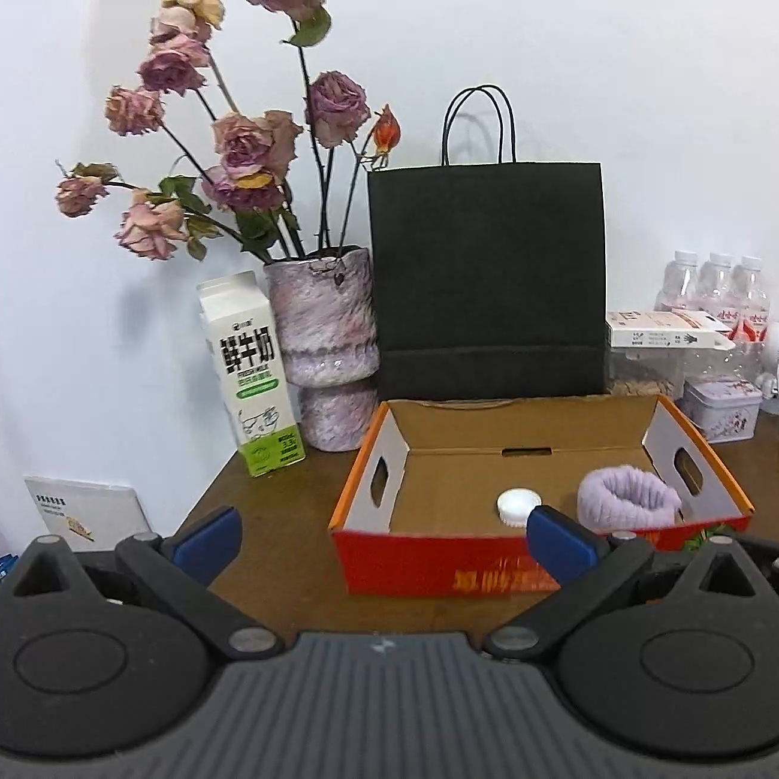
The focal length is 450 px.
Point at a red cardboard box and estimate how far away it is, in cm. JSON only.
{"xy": [418, 550], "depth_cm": 30.0}
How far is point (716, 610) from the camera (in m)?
0.054
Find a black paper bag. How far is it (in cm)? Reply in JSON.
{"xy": [492, 271], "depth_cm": 44.7}
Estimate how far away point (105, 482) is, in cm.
81.4
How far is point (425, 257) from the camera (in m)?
0.455
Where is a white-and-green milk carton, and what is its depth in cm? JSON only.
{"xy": [235, 309], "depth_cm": 45.9}
